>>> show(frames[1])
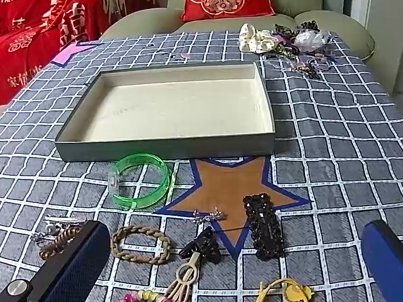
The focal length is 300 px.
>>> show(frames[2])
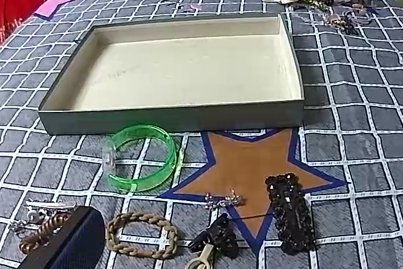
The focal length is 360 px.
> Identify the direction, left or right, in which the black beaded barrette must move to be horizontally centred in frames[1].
left
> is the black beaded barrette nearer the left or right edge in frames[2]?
right
